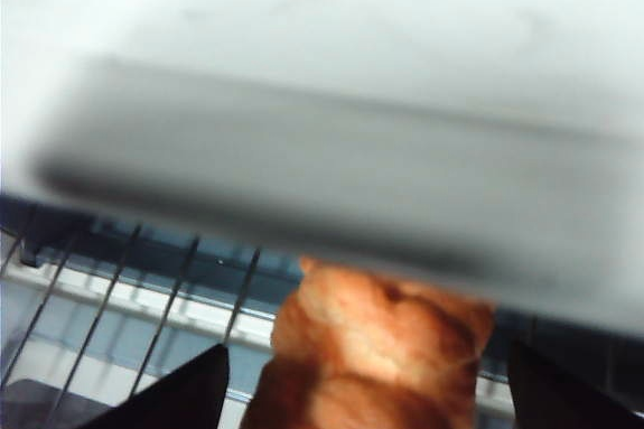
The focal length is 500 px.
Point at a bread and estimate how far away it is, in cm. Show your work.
Position in the image: (356, 421)
Edges: (259, 379), (472, 424)
Apparent size = sqrt((472 - 259)**2 + (424 - 379)**2) = 218 px
Physical size ~ 4.7 cm
Depth = focal length * physical size / apparent size = 500 * 4.7 / 218 = 10.8 cm
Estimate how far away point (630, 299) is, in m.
0.09
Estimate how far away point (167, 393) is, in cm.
9.6
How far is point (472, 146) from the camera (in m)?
0.07
